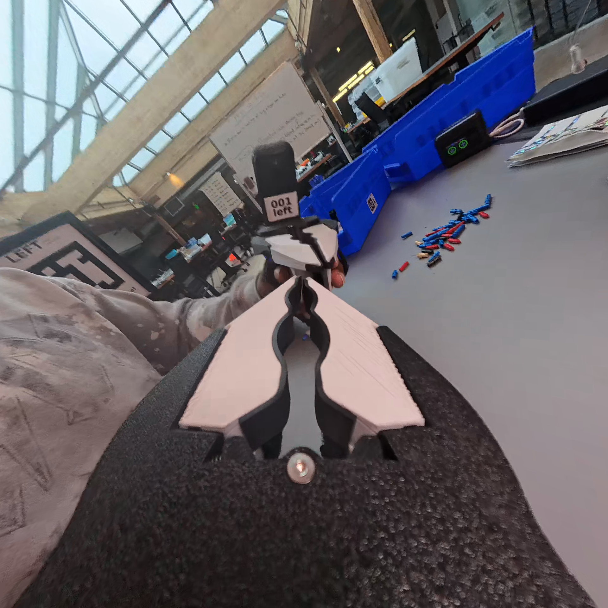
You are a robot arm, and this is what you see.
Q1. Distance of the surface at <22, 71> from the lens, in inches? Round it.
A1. approx. 159 in

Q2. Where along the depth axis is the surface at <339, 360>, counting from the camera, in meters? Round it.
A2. approx. 0.08 m

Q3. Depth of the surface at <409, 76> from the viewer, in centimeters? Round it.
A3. approx. 356 cm

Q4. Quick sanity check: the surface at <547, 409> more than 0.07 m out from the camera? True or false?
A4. true

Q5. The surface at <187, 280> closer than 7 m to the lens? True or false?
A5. true

